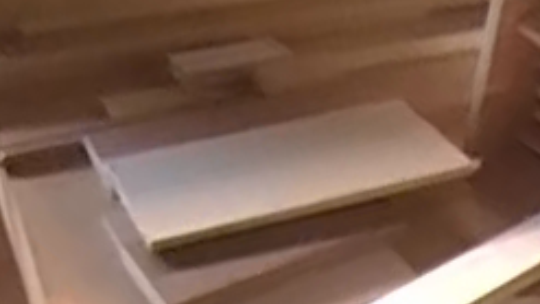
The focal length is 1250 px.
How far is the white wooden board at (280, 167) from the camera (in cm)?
87.0
